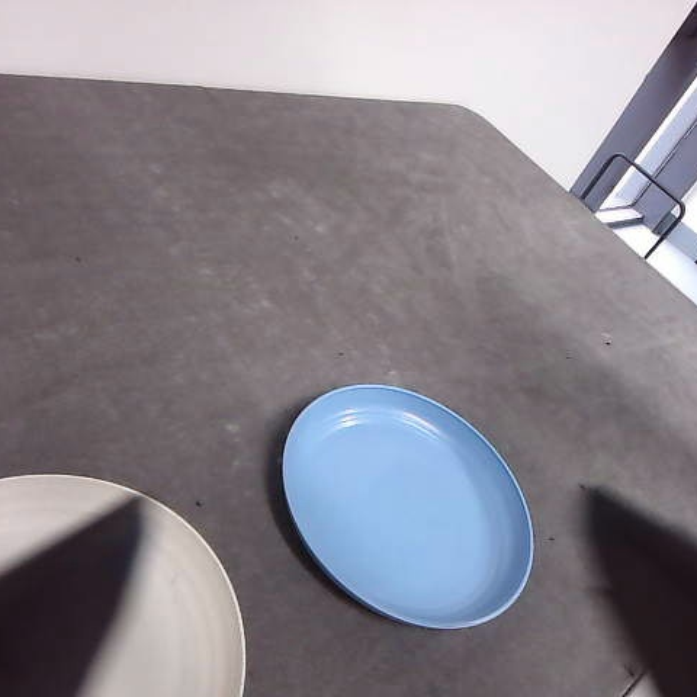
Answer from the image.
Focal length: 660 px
Operator check: the white plate at (174, 642) left or right of TCP? Answer in a sentence.
Answer:
To grasp the white plate at (174, 642), the jaws have to slide left.
If we only count the gripper's forward direction, how far is the white plate at (174, 642) from the fingertips? Answer in a sentence.
Answer:
Along the tool axis, the white plate at (174, 642) sits beyond the tool tip by 182 mm.
Give the distance from the end effector fingertips to the blue plate at (410, 511). Answer in a sentence.
Answer:
The blue plate at (410, 511) lies roughly 383 mm from the fingertips.
